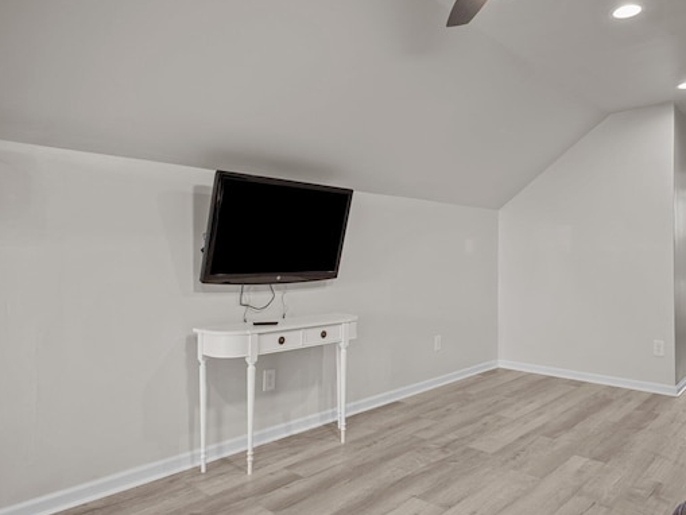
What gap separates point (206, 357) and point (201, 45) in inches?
63.6

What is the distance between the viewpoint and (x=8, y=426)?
2.30 m

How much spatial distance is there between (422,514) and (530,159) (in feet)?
11.2

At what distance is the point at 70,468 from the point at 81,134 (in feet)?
5.14

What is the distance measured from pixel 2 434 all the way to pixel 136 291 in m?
0.83

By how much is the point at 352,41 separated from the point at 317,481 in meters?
2.28

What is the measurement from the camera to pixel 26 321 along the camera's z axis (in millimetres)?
2354

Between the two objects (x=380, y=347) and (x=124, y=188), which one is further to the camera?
(x=380, y=347)

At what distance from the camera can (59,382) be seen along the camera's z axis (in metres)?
2.44

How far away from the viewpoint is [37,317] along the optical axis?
238 centimetres

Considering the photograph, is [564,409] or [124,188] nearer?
[124,188]

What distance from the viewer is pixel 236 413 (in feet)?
10.1

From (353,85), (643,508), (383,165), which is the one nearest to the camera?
(643,508)

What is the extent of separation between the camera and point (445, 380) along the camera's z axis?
4.60 m

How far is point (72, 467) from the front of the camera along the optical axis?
2468 mm

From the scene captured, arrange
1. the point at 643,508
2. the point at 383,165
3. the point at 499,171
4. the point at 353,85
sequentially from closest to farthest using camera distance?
the point at 643,508 < the point at 353,85 < the point at 383,165 < the point at 499,171

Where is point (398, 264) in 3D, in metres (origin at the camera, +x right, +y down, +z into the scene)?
(0.46, 0.06, 4.17)

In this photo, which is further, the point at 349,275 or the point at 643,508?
the point at 349,275

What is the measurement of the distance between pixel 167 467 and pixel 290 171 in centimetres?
188

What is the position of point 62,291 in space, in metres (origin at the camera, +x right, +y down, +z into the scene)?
(-1.30, 0.16, 2.46)

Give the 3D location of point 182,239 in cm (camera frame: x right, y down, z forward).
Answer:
(-88, -10, 286)

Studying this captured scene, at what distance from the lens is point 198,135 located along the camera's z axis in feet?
8.97

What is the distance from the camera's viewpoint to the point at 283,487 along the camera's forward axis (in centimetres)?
262
